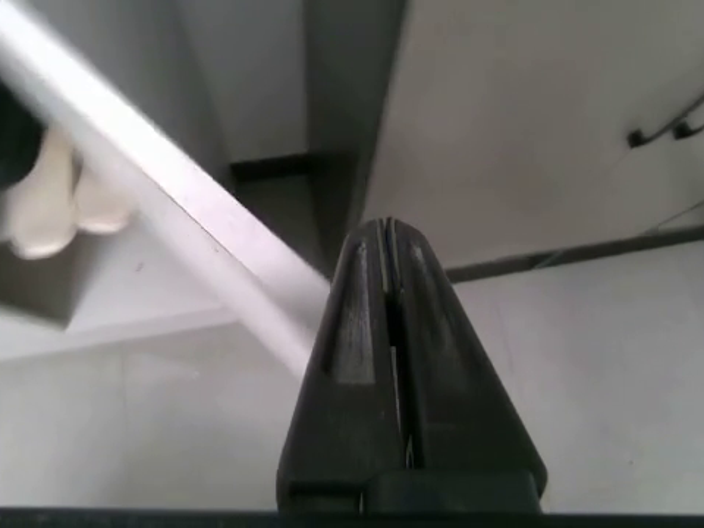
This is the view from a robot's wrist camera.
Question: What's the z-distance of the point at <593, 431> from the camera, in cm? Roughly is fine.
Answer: I'd estimate 102 centimetres.

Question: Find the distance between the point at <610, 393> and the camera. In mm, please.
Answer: The camera is 1040 millimetres from the point at <610, 393>.

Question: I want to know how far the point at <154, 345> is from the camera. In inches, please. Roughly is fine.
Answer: Depth: 39 inches.

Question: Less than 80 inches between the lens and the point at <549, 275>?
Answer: yes

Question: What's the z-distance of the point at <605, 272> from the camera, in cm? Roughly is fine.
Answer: Somewhere near 109 centimetres.

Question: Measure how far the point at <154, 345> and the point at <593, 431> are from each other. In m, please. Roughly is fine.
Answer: roughly 0.93 metres

